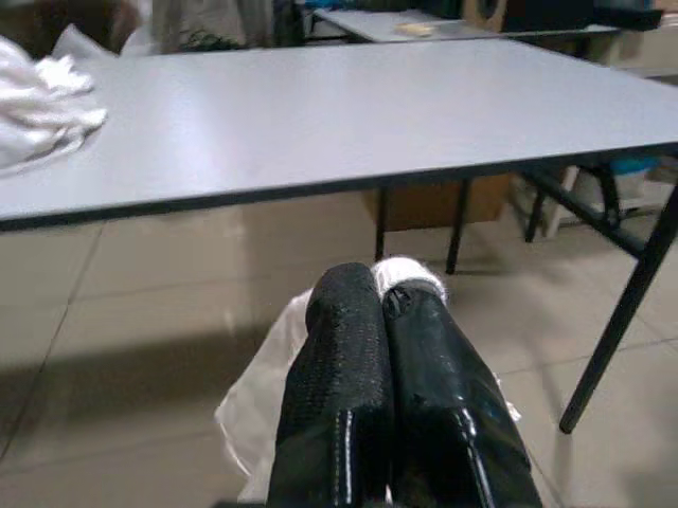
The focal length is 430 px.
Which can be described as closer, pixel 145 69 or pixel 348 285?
pixel 348 285

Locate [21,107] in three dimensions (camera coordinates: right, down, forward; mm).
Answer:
(-337, -154, 446)

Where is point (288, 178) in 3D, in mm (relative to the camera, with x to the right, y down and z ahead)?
(-51, -73, 412)

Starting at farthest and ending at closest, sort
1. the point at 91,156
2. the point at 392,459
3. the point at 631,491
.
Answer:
the point at 631,491 > the point at 91,156 > the point at 392,459

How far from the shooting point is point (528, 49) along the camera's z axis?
35.74 inches

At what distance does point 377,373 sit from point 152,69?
95.3 centimetres

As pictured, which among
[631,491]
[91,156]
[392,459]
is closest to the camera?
[392,459]

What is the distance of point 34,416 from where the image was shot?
3.070ft

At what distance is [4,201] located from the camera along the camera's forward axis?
0.378 meters

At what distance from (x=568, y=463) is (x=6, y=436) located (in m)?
1.188

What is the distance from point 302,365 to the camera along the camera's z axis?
0.218 feet

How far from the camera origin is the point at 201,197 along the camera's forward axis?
0.389 m

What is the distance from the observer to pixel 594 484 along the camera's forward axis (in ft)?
2.805

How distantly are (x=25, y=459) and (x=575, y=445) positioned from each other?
1.151 metres

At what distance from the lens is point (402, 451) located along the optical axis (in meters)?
0.062

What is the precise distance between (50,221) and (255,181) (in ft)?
0.584

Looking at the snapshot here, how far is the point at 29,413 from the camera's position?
941 millimetres

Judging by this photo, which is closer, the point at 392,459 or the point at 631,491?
the point at 392,459

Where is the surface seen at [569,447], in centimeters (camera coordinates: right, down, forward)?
(49.5, 42.1, 92.2)

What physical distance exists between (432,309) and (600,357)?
0.906 metres

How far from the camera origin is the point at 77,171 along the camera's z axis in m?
0.426

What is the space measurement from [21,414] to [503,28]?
4.801 feet

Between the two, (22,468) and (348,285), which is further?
(22,468)
